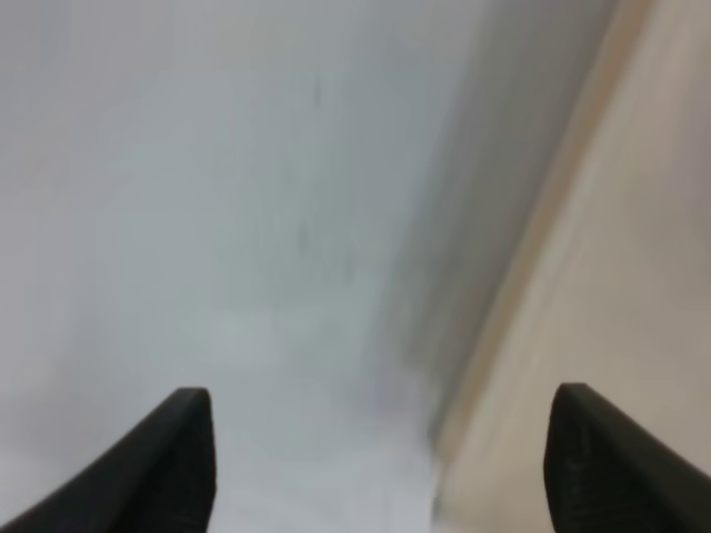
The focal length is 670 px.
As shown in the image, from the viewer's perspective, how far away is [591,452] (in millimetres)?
104

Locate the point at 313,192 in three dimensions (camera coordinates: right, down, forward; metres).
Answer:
(-0.019, -0.032, 0.273)

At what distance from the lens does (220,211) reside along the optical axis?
274 millimetres

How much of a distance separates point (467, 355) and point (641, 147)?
0.356 ft

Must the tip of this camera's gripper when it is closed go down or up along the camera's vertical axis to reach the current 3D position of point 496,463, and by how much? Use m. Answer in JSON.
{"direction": "down", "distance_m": 0.056}

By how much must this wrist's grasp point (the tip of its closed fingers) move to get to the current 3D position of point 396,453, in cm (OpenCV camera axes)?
(1.2, 5.3, 18.3)

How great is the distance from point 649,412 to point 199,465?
23.1 centimetres

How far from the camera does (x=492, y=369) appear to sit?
0.919 ft

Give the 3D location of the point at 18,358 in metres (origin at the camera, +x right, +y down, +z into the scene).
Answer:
(-0.148, 0.038, 0.293)

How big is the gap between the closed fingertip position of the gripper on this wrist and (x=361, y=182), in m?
0.162

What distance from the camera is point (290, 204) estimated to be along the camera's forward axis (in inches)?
10.79

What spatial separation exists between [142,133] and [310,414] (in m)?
0.138

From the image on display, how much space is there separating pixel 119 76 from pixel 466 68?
0.132 metres

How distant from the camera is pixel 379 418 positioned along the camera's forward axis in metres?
0.301

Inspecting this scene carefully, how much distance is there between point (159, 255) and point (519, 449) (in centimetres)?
17.6

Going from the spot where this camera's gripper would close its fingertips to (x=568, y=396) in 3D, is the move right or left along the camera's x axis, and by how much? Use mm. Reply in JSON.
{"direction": "right", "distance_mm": 31}

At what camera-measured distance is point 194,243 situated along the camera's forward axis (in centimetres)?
27.7

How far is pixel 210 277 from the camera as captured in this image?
0.281 metres

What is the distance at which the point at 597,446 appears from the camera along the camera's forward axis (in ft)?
0.336

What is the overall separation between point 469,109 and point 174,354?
16.0cm

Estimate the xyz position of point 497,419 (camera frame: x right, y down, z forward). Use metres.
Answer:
(0.058, 0.064, 0.291)

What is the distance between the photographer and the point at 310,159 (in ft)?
0.886
